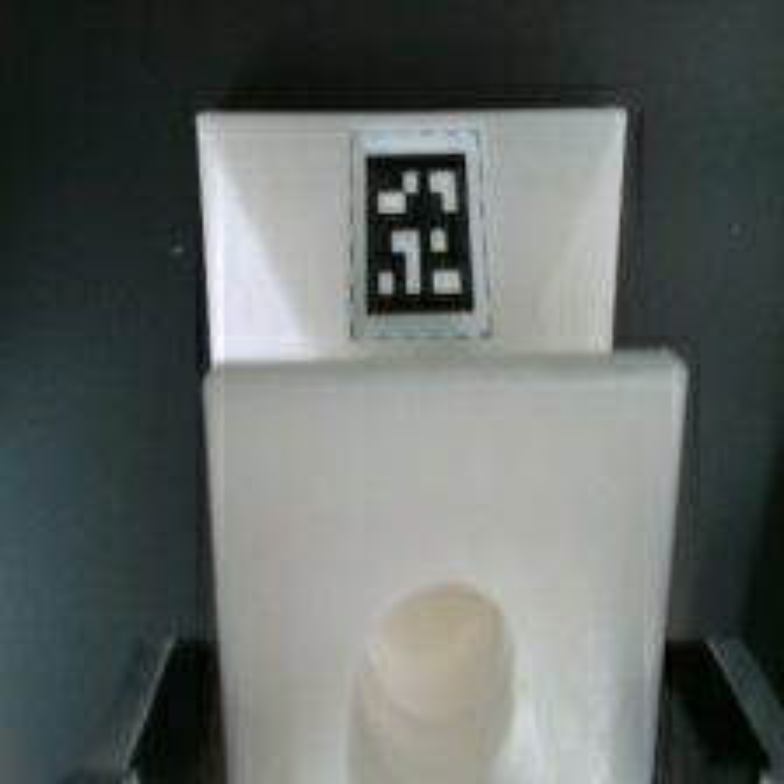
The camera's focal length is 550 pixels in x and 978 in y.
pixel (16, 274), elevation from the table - 0.0 inches
